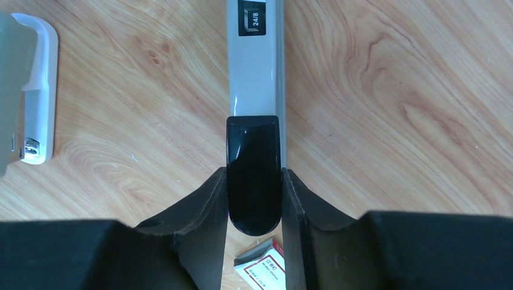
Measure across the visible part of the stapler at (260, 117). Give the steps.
Physical size ≈ 3.0 cm
Edge pixels: (229, 117), (285, 117)
Size in pixels = 285 - 229 = 56 px
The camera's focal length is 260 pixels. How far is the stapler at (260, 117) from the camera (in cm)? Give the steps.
Depth = focal length × physical size / size in pixels = 260 × 3.0 / 56 = 13.9 cm
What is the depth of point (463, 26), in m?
0.148
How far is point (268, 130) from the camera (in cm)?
13.1
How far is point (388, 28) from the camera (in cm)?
15.2
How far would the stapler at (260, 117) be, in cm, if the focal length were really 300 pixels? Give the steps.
Depth = focal length × physical size / size in pixels = 300 × 3.0 / 56 = 16.1 cm
